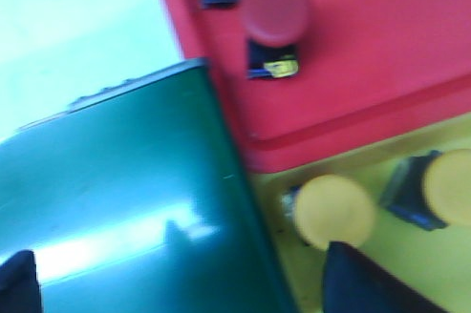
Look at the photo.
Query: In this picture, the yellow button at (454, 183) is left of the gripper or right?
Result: right
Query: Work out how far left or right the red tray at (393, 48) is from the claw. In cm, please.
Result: right: 13.5 cm
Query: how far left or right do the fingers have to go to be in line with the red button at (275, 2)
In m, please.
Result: right: 0.045 m
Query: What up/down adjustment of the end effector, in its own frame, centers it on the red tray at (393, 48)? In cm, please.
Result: up: 2.7 cm
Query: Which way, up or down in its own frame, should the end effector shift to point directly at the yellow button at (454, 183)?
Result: down
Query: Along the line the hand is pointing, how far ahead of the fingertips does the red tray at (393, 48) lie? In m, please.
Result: 0.216 m
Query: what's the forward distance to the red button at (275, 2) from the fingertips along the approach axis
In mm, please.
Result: 156 mm
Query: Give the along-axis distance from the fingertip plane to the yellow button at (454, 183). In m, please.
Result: 0.108 m
